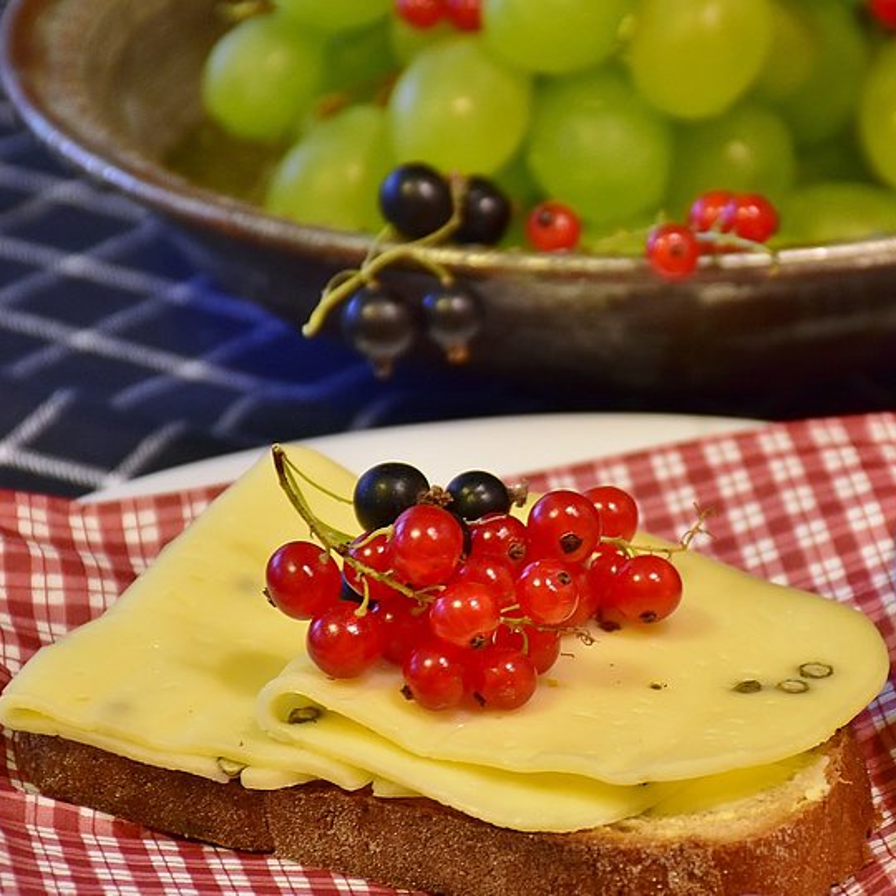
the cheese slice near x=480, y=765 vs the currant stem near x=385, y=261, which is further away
the currant stem

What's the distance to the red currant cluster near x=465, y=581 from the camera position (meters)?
0.319 m, roughly.

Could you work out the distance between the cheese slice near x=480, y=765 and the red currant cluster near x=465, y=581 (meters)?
I'd say 0.021 m.

